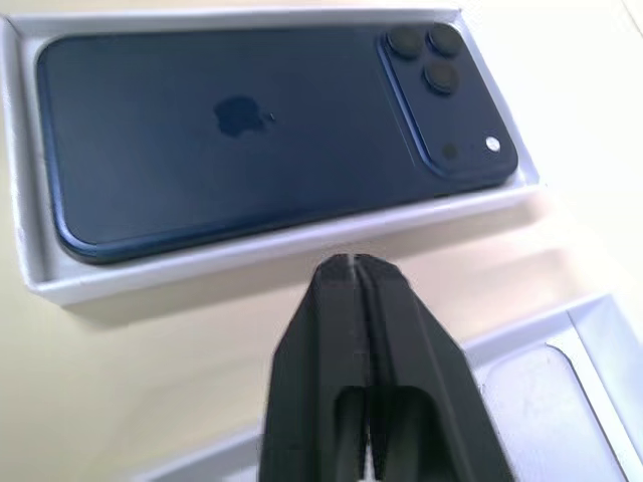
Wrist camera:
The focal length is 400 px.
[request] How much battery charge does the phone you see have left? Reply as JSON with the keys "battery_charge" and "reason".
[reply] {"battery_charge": null, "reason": "I can't tell, because the phone is lying face down and its charge can't be seen in the photo."}
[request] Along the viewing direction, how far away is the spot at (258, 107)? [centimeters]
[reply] ~14.3 centimeters
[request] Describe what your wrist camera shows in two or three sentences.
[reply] A dark blue smartphone with an Apple logo lies face down in an open white box on a pale surface. Another white box-like piece, with a rounded outline inside it, is partly visible at the lower right. My dark gripper fingers reach up from the bottom of the view, close together.
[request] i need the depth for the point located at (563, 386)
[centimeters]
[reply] ~14.2 centimeters
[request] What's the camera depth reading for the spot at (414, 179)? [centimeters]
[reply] ~15.1 centimeters
